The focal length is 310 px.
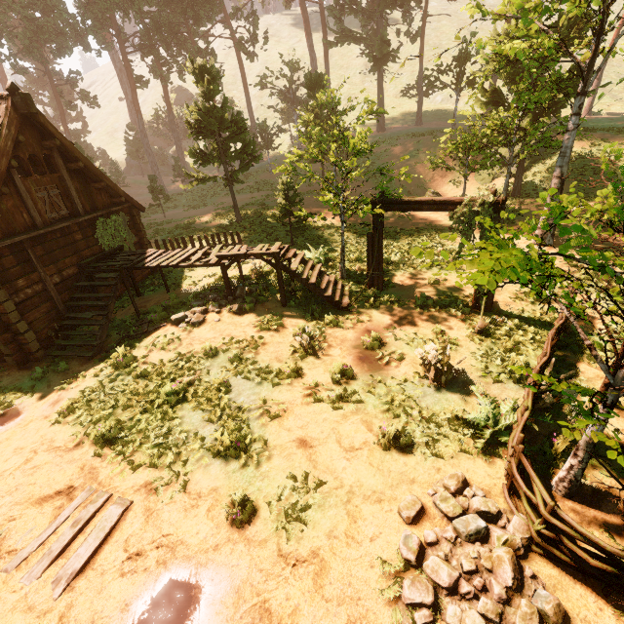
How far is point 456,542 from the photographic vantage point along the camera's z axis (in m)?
4.55

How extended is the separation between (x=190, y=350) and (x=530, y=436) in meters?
8.78

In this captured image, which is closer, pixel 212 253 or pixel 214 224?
pixel 212 253

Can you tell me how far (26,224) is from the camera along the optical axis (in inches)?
427

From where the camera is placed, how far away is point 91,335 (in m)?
11.5

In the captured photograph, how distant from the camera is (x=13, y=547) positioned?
517 cm

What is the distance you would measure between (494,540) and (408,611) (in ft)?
5.14

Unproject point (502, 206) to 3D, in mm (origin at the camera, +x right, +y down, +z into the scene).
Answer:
(5350, -2969, 8758)

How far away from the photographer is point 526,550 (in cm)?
448

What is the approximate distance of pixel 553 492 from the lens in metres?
5.12

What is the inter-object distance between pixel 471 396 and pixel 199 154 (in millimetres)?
18393

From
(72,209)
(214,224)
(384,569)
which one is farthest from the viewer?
(214,224)

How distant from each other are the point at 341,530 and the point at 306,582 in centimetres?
84

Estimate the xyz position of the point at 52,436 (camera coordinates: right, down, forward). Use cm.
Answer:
(-579, 277, 695)

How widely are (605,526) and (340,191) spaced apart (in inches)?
421

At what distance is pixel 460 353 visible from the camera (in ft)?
28.3

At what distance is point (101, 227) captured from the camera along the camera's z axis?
1365 centimetres

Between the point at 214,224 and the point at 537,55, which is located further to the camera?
the point at 214,224

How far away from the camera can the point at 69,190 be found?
492 inches

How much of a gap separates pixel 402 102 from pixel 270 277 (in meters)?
49.4

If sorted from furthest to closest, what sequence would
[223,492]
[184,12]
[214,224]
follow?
[184,12], [214,224], [223,492]

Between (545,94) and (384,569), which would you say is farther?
(545,94)

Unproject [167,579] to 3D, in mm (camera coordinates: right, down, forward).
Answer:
(-2130, 3937, 4590)
